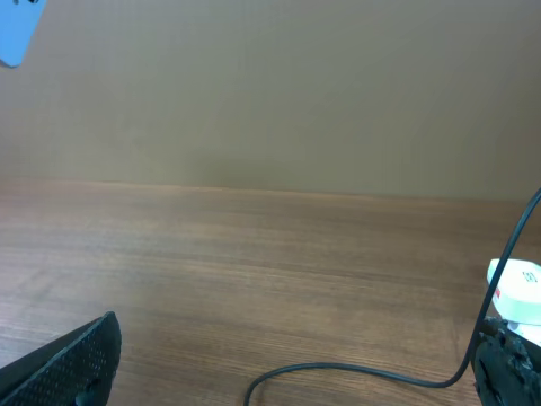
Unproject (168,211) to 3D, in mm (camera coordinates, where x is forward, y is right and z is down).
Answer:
(617, -167, 14)

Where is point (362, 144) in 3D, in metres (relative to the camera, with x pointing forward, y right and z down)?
(0.597, 0.153, -0.096)

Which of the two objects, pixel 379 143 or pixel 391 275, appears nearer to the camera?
pixel 391 275

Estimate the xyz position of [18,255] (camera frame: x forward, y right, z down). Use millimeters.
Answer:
(519, -341, 71)

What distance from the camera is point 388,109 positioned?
0.56 meters

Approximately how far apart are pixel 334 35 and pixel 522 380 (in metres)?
0.55

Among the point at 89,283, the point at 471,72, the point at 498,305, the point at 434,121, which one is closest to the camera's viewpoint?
the point at 498,305

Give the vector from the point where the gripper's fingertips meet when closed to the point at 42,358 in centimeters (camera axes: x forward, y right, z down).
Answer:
(-2.2, -5.0, -0.5)

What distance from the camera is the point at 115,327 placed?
0.10 m

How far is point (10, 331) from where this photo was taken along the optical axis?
0.38m

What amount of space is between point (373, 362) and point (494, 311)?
145mm

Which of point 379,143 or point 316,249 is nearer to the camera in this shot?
point 316,249

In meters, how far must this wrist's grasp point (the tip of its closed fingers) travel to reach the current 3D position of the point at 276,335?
0.27

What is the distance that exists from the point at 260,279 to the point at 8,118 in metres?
0.65

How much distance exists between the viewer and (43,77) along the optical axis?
0.69m

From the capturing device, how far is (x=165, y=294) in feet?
1.37

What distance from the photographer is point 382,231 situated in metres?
0.51

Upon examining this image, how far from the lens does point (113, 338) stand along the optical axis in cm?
9.5

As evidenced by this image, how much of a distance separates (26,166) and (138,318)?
587mm

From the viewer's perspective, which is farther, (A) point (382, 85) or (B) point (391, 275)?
(A) point (382, 85)

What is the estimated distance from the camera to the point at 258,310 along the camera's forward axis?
0.38 meters

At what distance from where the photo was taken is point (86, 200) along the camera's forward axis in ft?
2.24

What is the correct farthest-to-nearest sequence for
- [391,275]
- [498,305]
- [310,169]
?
[310,169] > [391,275] > [498,305]

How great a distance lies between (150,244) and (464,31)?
532 millimetres

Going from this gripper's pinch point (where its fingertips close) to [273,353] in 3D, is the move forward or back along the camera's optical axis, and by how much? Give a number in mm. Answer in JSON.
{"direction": "forward", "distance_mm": 235}

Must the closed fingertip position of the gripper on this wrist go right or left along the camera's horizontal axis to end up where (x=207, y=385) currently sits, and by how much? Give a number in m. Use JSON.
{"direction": "left", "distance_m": 0.058}

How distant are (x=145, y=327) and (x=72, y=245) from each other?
0.23m
